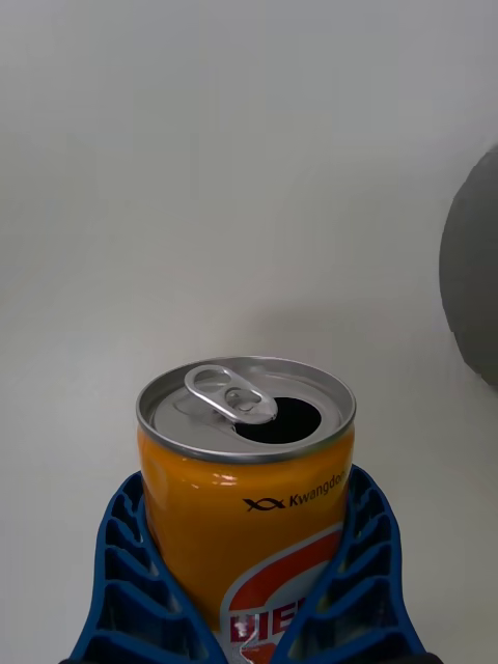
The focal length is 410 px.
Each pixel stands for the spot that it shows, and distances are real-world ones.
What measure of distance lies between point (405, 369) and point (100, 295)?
15.9 centimetres

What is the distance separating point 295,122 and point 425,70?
75mm

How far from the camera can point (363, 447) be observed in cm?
21.0

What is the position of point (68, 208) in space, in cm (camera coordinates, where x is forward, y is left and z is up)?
(19.6, 8.7, 6.1)

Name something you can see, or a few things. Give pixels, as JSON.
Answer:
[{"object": "opened orange can", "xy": [245, 487]}]

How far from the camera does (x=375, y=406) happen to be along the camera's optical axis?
210mm

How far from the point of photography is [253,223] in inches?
8.01

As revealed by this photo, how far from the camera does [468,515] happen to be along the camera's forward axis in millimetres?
215

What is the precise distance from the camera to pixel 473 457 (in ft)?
0.705

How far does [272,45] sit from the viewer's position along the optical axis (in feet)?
0.664

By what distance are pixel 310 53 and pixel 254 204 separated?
0.083m

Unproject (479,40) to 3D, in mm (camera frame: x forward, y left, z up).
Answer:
(210, -121, 152)

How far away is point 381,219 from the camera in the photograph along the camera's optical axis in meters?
0.208

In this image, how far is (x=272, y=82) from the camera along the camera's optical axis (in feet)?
0.665

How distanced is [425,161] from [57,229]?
0.189 m
